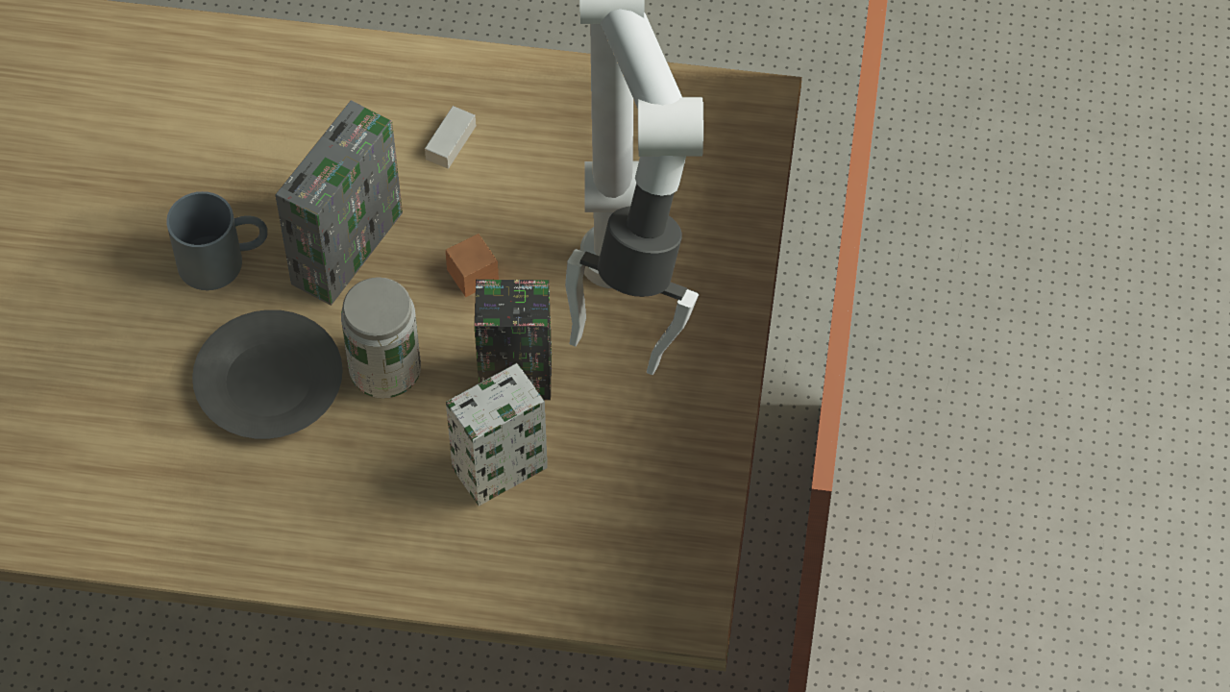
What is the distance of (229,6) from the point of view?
4840 millimetres

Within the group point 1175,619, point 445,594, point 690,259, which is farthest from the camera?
point 1175,619

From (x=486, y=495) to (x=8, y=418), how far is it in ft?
1.894

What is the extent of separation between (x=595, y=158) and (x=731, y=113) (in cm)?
40.1

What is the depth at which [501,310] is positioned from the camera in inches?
132.28

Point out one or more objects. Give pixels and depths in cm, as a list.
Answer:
- box (450, 136): 365.8 cm

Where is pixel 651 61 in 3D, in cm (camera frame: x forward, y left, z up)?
(298.5, -3.7, 28.6)

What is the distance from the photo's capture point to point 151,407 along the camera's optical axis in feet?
11.445

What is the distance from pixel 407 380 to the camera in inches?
136.83

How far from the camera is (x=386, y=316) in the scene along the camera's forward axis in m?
3.383

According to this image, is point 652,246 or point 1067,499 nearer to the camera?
point 652,246

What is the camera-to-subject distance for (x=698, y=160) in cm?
367.0

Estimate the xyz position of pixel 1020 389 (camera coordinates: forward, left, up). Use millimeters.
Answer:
(4465, -613, -66)

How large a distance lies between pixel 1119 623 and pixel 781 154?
3.323 ft

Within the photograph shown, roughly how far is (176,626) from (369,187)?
3.372 feet

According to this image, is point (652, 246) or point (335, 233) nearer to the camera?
point (652, 246)

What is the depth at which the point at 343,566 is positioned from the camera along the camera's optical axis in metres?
3.381

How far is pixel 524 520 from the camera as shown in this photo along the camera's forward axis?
3.411 metres
